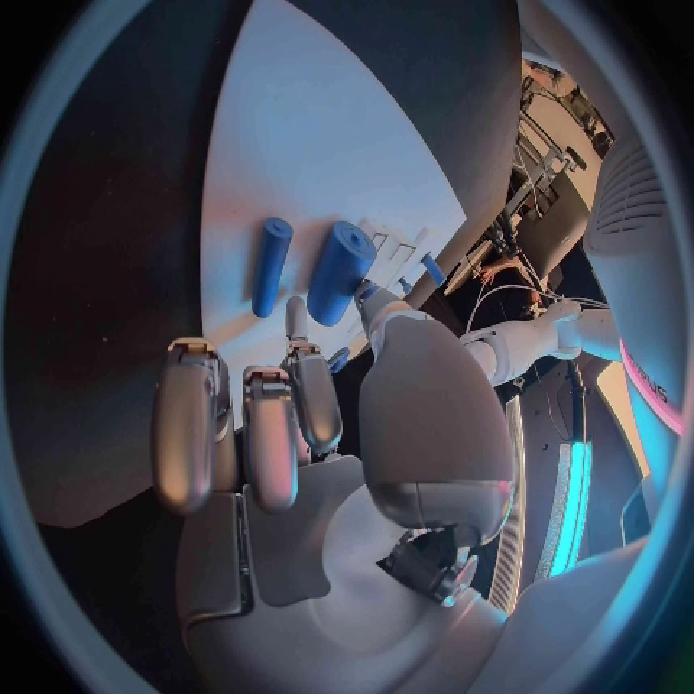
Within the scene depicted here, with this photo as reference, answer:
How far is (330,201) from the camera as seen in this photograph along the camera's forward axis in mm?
104

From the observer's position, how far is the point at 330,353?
1.134 feet

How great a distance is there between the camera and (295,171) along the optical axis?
0.077 m

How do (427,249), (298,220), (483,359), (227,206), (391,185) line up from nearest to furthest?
(227,206) < (298,220) < (391,185) < (427,249) < (483,359)

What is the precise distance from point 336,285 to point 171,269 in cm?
10.1

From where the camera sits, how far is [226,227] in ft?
0.243

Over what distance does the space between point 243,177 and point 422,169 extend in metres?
0.142

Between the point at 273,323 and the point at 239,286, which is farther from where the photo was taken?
the point at 273,323

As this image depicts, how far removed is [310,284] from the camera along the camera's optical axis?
15.3 cm

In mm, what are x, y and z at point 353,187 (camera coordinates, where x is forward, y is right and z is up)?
(106, 7, 80)

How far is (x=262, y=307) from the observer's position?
11.0 centimetres

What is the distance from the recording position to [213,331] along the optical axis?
11.4 cm

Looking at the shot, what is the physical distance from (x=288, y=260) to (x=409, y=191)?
0.115 metres

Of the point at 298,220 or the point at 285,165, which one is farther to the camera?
the point at 298,220

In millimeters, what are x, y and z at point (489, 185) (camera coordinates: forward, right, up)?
(259, 282, 247)

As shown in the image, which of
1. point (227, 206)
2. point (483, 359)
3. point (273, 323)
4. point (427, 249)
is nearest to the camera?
point (227, 206)

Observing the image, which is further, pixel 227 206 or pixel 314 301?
pixel 314 301

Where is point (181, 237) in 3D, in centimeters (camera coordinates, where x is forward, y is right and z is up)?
(6.5, -7.3, 3.9)

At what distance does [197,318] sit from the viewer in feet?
0.336

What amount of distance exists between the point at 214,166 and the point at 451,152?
0.652 feet

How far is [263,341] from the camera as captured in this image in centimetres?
16.9

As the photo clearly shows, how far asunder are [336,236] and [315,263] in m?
0.030
